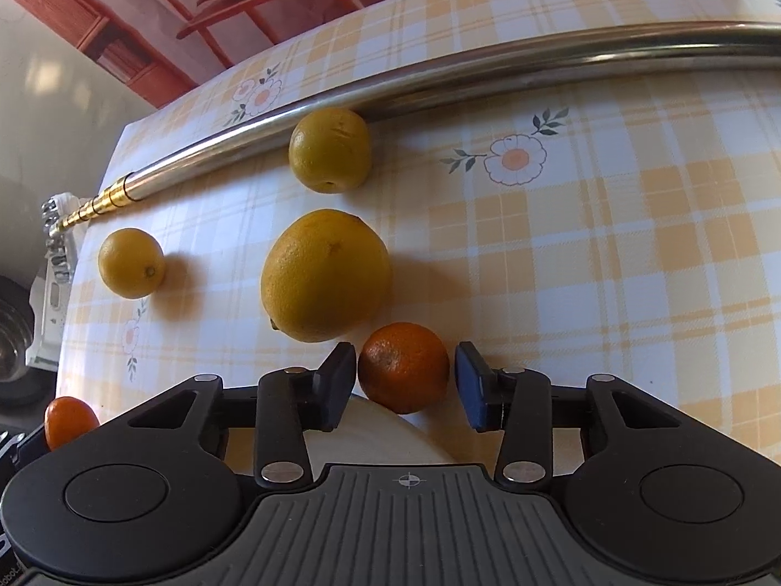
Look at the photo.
Question: Which direction, right or left, gets the yellow-green round fruit at (131, 261) over to the lemon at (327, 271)?
Answer: right

Question: With respect to the camera, is the yellow-green round fruit at (131, 261) moved farther or closer when it's brought to the lemon?
Answer: closer

Question: Can you tell me if the lemon is too wide for a gripper that opens to 10 cm?
Answer: no

